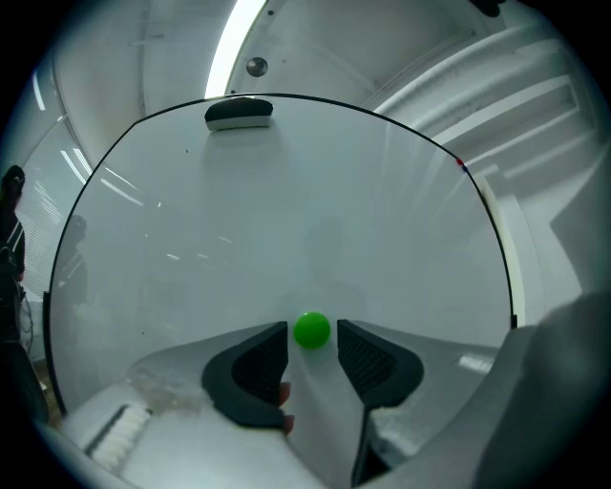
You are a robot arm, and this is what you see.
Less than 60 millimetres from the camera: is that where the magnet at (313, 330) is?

No.

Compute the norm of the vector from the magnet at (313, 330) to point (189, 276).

116 millimetres.

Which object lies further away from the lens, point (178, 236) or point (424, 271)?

Point (424, 271).

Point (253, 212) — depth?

134 millimetres.

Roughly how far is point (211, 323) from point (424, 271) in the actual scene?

223 millimetres.

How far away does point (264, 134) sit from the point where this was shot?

180 millimetres.

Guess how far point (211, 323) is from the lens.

96 millimetres.

